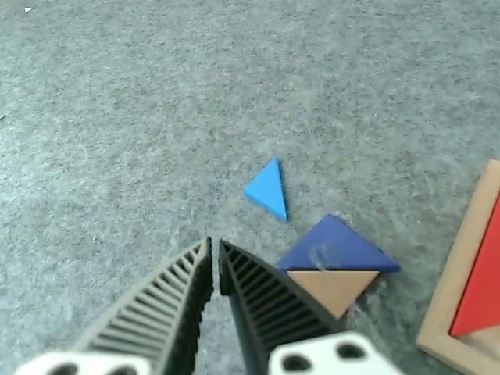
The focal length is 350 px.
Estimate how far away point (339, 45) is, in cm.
29.3
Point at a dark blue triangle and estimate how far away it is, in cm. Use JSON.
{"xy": [336, 251], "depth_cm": 18.7}
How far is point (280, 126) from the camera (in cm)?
25.7
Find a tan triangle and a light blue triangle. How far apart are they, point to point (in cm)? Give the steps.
Tan triangle: at (333, 288), depth: about 17.8 cm
Light blue triangle: at (267, 190), depth: about 22.3 cm
Difference in the image plane: about 5.8 cm
Depth difference = 22.3 - 17.8 = 4.5 cm
Straight-line distance = sqrt(difference in the image plane^2 + depth difference^2) = sqrt(5.8^2 + 4.5^2) = 7.3 cm
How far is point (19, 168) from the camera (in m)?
0.279
